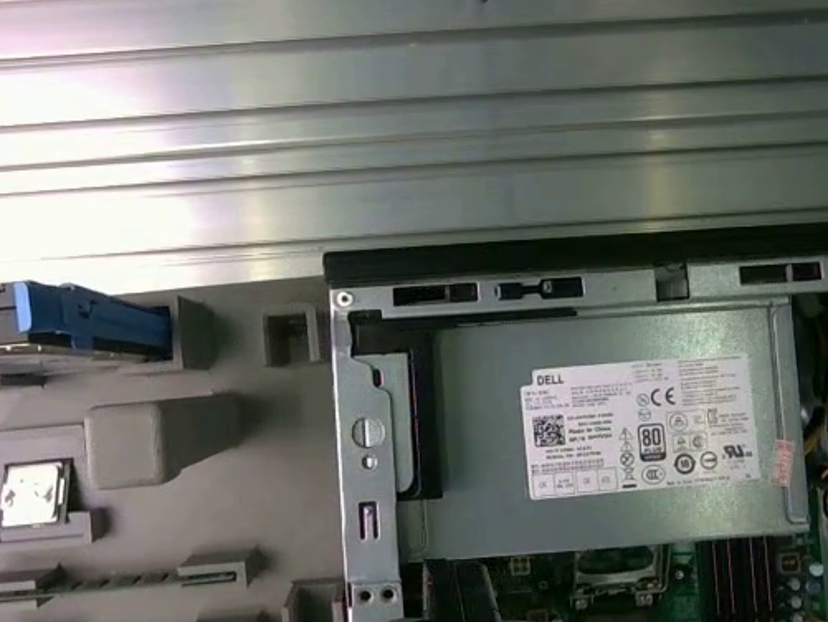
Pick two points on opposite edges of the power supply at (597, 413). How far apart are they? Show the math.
Real size ≈ 7.7 cm
Opposite edges: (590, 313), (607, 546)
Size in pixels = √((607 - 590)² + (546 - 313)²) = 234 px
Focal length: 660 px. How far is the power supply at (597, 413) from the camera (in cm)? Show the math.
Depth = focal length · real size / size in pixels = 660 · 7.7 / 234 = 21.7 cm
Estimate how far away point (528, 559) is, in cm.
34.0
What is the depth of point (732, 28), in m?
0.39
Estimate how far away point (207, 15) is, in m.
0.38
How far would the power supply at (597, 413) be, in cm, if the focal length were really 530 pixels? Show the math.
Depth = focal length · real size / size in pixels = 530 · 7.7 / 234 = 17.4 cm
